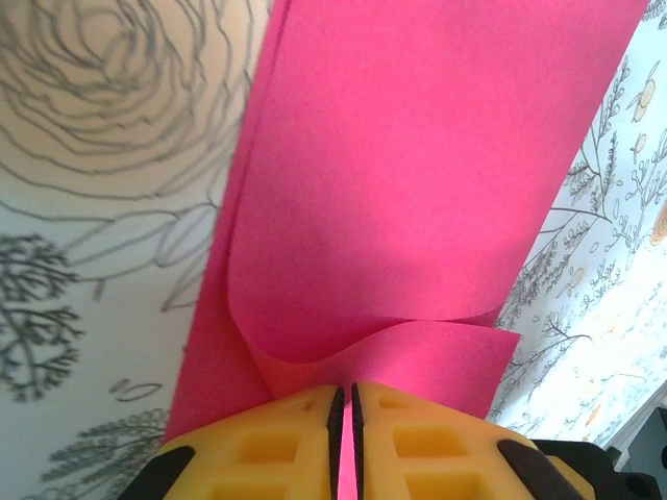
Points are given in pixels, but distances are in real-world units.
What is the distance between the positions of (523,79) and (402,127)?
0.120ft

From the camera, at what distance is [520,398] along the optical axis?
0.582 ft

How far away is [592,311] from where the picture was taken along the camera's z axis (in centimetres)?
19.4

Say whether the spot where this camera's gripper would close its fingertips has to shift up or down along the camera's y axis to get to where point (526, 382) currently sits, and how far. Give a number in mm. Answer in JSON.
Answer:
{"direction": "down", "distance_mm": 23}

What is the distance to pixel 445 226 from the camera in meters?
0.093

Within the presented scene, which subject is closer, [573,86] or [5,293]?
[5,293]

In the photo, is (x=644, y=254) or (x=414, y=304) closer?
(x=414, y=304)

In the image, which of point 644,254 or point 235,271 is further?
point 644,254

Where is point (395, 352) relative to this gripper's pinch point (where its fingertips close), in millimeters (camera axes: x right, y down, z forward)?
(13, -9, 7)

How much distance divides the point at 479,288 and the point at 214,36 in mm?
92

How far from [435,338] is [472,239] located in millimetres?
28

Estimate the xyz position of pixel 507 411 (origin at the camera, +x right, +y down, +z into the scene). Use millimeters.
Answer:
(73, 69, 172)

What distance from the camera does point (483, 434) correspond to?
65 millimetres

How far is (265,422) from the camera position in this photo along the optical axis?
71 millimetres

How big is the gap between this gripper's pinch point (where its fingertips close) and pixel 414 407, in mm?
23

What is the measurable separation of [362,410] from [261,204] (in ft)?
0.135

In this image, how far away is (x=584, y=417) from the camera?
27.7 cm

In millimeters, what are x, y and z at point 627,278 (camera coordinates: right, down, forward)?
(152, 15, 210)

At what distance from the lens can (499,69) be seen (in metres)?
0.084

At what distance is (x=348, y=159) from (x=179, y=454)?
5.4 cm

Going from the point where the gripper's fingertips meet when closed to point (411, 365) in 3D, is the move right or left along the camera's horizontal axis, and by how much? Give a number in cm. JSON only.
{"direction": "right", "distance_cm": 1.8}

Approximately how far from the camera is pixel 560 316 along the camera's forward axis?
16.7 cm

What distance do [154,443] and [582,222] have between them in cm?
14.7

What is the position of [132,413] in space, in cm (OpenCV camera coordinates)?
(-3.2, 2.6, 6.3)

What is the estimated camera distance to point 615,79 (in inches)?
4.65

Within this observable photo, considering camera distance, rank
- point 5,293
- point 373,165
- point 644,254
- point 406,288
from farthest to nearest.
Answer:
point 644,254 > point 406,288 > point 373,165 > point 5,293

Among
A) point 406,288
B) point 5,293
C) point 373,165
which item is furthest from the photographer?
point 406,288
